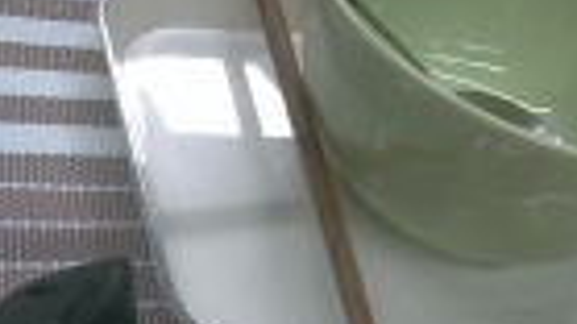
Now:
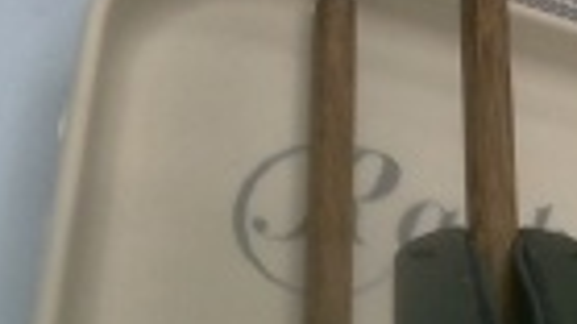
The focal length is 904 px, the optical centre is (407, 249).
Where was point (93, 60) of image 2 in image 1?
out of view
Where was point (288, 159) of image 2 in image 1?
out of view
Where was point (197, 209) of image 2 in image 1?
out of view
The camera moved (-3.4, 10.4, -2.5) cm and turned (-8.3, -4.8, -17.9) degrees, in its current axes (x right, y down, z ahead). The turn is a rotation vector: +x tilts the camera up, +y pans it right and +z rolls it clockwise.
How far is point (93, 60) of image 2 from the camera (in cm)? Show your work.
Match in image 1: out of view, so can't triangulate
Estimated depth ≈ 14.0 cm
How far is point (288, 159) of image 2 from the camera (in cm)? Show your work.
Match in image 1: out of view, so can't triangulate
Estimated depth ≈ 16.1 cm
